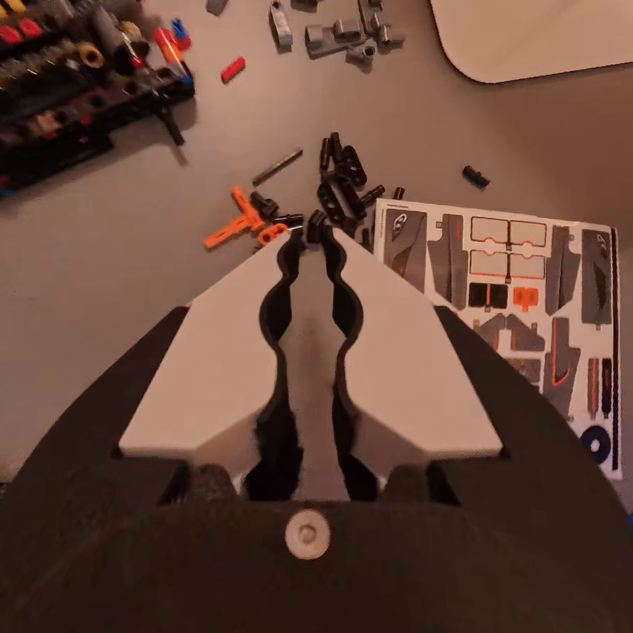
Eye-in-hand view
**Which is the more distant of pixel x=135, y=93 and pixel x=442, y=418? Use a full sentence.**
From the camera's viewpoint, the farther of pixel x=135, y=93 and pixel x=442, y=418 is pixel x=135, y=93.

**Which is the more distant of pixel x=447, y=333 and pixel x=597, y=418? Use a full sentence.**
From the camera's viewpoint, the farther of pixel x=447, y=333 and pixel x=597, y=418 is pixel x=597, y=418.

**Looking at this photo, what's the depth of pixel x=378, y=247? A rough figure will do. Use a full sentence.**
The estimated depth of pixel x=378, y=247 from the camera is 0.20 m.

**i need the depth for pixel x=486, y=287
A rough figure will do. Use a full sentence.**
Pixel x=486, y=287 sits 0.22 m from the camera.

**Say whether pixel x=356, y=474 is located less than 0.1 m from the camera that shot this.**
No.

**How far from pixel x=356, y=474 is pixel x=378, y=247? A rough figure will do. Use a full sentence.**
A straight line from pixel x=378, y=247 to pixel x=356, y=474 would be 0.12 m long.

